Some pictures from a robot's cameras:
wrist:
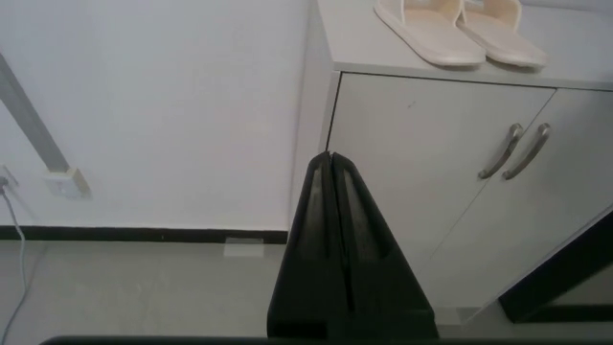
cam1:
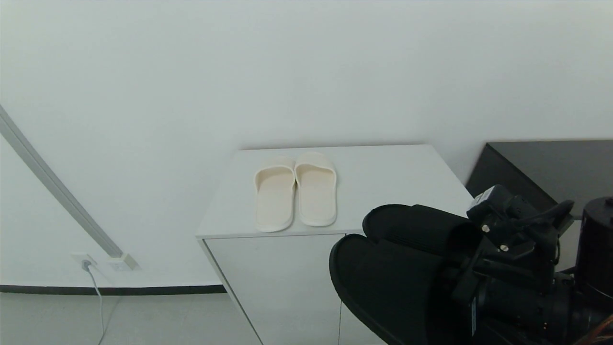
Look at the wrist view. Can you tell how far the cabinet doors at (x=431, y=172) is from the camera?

0.444 m.

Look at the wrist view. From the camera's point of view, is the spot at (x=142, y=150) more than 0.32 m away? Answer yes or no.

Yes.

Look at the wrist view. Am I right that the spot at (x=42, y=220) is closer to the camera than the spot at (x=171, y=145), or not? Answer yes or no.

No.

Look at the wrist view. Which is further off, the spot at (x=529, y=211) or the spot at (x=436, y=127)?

The spot at (x=529, y=211).

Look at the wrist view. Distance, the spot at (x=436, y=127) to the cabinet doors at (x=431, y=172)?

0.081 m.

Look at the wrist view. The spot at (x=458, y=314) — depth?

0.948 m.

